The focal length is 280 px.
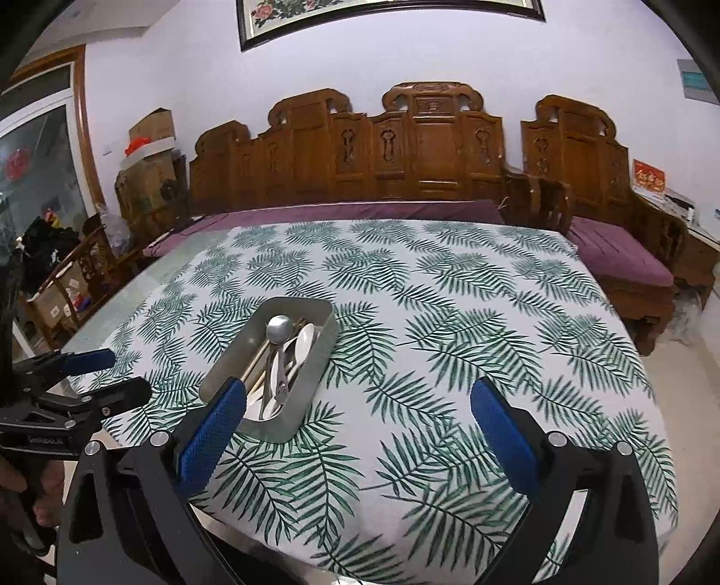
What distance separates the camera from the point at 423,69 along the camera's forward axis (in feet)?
3.34

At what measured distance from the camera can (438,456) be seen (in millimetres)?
249

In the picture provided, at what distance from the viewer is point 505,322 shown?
1.301 feet

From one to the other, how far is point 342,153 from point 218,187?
3.136ft

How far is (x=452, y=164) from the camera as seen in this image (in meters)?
1.21

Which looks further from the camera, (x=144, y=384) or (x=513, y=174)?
(x=513, y=174)

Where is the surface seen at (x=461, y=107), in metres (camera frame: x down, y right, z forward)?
(-0.999, 0.524, 1.079)

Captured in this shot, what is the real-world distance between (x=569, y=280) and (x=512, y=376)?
320mm

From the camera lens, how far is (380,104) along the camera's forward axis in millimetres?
1203

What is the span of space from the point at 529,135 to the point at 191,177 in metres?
2.26

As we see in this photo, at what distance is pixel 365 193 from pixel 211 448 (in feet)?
4.84

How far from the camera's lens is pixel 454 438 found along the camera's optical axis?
0.26 m

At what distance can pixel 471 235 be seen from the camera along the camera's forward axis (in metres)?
0.67

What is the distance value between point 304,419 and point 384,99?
4.889 feet

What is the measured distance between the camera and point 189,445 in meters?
0.07

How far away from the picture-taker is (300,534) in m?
0.19

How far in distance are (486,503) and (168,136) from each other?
8.593ft

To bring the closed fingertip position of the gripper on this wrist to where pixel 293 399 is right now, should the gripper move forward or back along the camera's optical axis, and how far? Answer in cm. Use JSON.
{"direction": "forward", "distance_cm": 15.3}

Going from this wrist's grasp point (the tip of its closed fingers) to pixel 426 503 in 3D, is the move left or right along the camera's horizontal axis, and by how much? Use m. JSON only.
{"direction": "right", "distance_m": 0.064}

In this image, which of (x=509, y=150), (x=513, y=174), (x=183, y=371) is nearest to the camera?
(x=183, y=371)

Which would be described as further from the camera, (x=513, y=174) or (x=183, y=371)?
(x=513, y=174)

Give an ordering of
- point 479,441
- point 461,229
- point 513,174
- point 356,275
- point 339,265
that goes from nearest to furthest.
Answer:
point 479,441 < point 356,275 < point 339,265 < point 461,229 < point 513,174

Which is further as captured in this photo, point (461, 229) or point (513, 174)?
point (513, 174)

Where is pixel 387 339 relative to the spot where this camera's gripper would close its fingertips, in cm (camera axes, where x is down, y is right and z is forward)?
(1.6, 4.2, 27.3)

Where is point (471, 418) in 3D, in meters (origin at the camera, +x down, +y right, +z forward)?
(0.131, 0.129, 0.279)

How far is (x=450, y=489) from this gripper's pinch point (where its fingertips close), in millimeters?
191

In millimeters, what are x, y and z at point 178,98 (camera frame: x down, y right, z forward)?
(-1635, -1430, 1388)
